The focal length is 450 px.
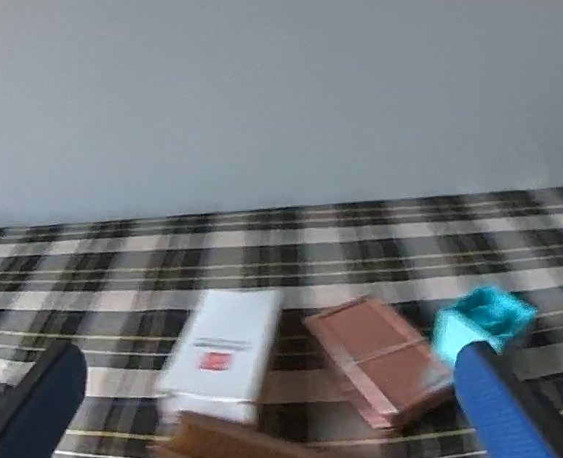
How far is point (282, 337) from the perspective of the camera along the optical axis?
9.44 inches

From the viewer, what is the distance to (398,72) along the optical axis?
325 mm

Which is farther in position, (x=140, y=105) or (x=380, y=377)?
(x=140, y=105)

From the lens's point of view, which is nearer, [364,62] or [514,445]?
[514,445]

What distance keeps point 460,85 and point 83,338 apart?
33.2cm

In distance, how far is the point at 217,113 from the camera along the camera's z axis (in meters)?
0.339

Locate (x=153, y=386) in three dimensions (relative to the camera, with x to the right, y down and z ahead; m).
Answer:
(-0.065, 0.080, 0.212)

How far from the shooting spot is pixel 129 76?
0.321 meters

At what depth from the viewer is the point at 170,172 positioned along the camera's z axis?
14.19 inches

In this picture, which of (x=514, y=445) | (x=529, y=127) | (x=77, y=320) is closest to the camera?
(x=514, y=445)

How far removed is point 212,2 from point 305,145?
0.134 m

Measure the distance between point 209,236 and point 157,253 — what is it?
4.3 cm

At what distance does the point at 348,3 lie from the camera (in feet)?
0.980

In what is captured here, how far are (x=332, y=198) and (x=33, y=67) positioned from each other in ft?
0.912

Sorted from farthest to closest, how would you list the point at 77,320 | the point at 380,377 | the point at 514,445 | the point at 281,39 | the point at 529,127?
the point at 529,127, the point at 281,39, the point at 77,320, the point at 380,377, the point at 514,445

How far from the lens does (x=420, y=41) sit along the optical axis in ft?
1.028

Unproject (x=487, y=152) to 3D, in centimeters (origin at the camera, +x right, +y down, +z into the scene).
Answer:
(18.2, -6.6, 36.0)

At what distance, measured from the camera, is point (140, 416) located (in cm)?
19.4

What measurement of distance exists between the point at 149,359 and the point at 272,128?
7.91 inches

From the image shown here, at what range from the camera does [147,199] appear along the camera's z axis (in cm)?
37.2

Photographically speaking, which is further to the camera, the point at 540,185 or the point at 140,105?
the point at 540,185

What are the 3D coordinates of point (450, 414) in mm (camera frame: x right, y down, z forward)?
(78, 86, 184)

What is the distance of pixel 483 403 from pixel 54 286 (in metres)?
0.290
